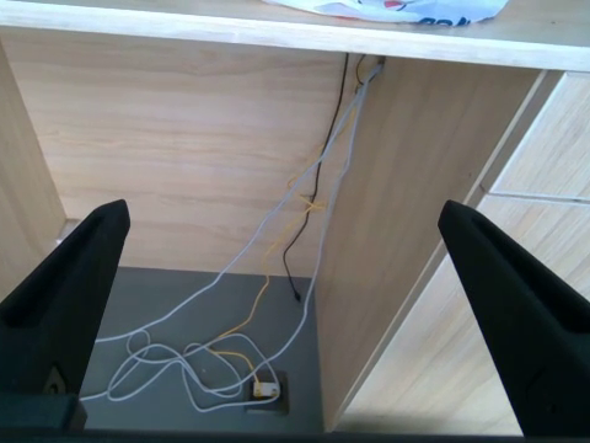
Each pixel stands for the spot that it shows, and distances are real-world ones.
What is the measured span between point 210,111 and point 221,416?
0.546 meters

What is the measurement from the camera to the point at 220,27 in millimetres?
254

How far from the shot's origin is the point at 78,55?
1.780 feet

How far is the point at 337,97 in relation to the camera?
60.8 centimetres

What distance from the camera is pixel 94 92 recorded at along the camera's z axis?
0.585 m

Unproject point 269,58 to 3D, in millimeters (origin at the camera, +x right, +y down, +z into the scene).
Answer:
(-36, -228, 563)

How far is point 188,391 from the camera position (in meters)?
0.748

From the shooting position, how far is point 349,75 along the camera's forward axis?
0.582 meters

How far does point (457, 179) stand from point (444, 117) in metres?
0.065

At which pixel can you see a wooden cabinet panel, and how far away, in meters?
(172, 160), 0.682 meters

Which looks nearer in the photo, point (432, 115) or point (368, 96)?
point (432, 115)

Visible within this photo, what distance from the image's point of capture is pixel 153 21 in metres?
0.261

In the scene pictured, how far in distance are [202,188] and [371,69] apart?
354mm

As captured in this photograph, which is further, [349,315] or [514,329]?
[349,315]

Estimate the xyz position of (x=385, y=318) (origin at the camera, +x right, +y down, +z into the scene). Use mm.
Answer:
(106, 114, 485)

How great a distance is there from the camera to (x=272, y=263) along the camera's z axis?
2.924 ft

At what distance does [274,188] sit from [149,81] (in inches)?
11.00

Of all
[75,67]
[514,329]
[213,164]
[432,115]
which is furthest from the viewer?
[213,164]
